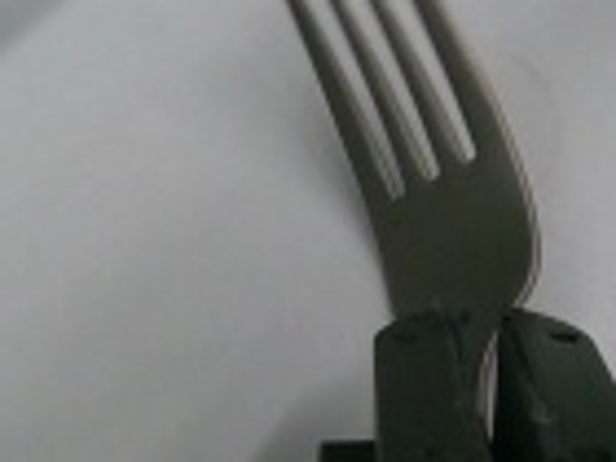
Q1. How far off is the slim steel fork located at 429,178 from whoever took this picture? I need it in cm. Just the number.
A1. 12.7

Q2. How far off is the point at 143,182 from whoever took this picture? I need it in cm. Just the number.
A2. 14.4

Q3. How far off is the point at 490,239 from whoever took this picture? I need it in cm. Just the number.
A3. 11.7

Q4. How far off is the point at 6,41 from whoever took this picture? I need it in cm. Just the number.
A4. 16.0

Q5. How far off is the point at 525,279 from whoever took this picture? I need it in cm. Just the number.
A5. 11.2

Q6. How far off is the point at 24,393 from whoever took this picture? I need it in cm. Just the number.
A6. 12.5

